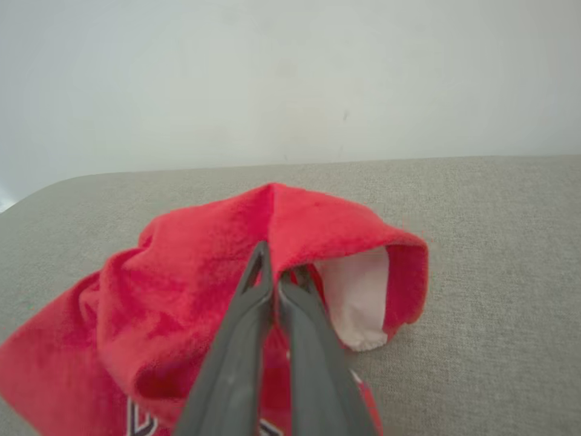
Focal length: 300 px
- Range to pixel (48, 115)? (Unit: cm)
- approx. 66.4 cm
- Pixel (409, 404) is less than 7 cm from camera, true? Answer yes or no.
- no
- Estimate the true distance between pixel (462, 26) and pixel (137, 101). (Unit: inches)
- approx. 22.0 in
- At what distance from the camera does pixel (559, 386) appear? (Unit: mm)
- approx. 128 mm
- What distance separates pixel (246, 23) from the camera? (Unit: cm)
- approx. 46.2 cm
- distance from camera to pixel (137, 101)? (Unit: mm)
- approx. 586 mm
